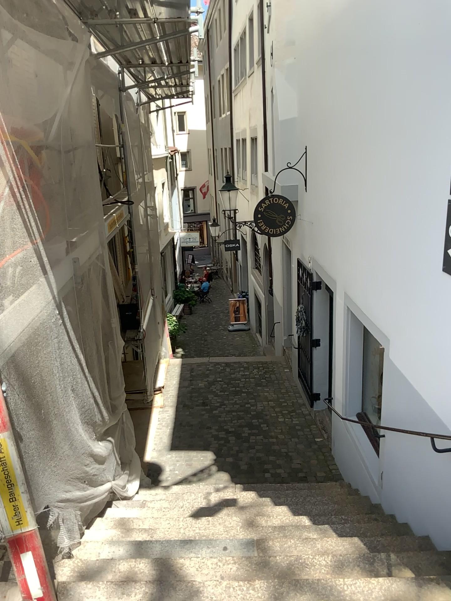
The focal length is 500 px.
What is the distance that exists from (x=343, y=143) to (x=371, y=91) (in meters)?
0.87

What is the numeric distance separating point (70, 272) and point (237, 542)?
215 centimetres

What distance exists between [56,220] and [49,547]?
186 centimetres

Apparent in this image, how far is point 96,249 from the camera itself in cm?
448

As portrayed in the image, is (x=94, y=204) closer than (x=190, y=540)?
No

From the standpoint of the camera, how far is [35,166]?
9.03 feet

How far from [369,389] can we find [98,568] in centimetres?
264

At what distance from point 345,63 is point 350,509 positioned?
3.88 m

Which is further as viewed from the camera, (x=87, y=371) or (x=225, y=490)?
(x=225, y=490)

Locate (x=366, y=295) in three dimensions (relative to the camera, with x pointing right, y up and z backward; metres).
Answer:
(1.21, 0.03, -4.31)

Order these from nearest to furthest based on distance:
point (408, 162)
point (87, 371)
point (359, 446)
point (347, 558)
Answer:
point (347, 558) → point (408, 162) → point (87, 371) → point (359, 446)

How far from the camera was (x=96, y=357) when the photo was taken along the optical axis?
13.6 ft

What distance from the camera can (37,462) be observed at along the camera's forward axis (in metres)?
2.61

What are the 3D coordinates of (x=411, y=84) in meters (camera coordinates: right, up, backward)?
(1.14, 1.33, -3.09)

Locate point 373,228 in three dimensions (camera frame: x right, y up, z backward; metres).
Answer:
(1.17, 0.57, -3.99)

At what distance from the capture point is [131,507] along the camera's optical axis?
4.28 meters

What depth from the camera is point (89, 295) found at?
4.08 m

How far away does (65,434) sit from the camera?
10.2 feet

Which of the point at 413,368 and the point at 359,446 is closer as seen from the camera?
the point at 413,368

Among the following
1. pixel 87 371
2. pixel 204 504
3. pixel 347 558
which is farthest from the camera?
pixel 204 504

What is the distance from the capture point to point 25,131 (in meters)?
2.59

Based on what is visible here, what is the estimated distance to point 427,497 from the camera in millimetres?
3209

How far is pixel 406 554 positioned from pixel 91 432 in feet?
7.55
